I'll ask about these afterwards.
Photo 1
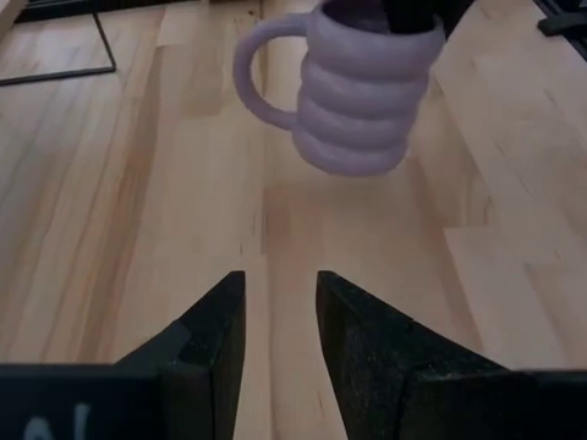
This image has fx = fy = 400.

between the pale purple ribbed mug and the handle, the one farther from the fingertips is the handle.
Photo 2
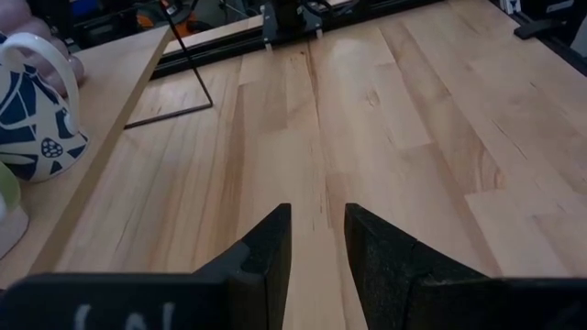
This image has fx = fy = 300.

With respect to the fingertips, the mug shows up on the left side of the frame.
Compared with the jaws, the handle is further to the left in the image.
